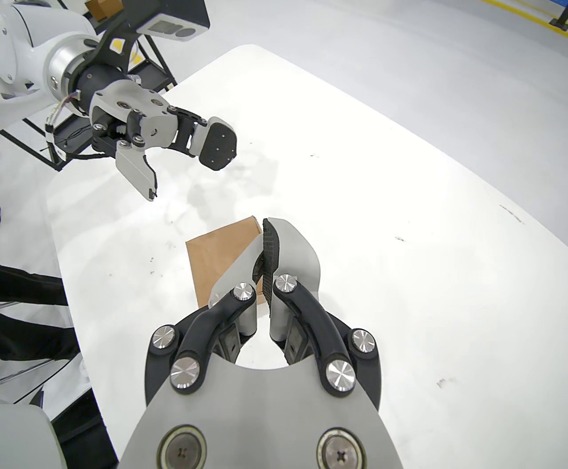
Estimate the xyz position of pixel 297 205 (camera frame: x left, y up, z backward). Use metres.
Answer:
(-0.034, 0.033, -0.311)

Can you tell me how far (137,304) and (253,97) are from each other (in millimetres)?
417

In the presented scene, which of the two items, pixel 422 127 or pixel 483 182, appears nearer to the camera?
pixel 483 182

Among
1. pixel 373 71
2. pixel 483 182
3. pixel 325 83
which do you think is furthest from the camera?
pixel 373 71

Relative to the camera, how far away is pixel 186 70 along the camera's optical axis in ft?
5.653

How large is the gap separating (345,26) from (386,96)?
0.854 meters

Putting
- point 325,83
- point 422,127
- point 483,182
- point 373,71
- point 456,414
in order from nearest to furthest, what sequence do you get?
point 456,414
point 483,182
point 325,83
point 422,127
point 373,71

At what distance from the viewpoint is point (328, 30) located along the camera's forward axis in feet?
5.124

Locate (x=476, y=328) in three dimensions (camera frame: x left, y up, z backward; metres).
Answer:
(-0.223, -0.109, -0.213)

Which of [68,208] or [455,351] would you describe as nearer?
[455,351]

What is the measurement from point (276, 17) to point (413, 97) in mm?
1479

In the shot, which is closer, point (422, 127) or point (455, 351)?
point (455, 351)

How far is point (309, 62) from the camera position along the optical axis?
4.791 feet

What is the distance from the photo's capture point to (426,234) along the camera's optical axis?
0.854ft

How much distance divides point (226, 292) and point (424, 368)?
9.85 inches

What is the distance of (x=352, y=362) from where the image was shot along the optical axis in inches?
2.62

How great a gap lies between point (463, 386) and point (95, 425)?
829 mm

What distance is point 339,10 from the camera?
1644 millimetres

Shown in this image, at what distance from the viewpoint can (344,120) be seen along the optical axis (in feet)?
1.153

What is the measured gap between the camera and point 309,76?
40.8 centimetres

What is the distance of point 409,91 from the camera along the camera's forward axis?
1.197m

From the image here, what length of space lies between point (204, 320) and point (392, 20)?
234.5 centimetres

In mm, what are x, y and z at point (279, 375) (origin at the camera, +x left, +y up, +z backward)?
(-2, -42, -60)
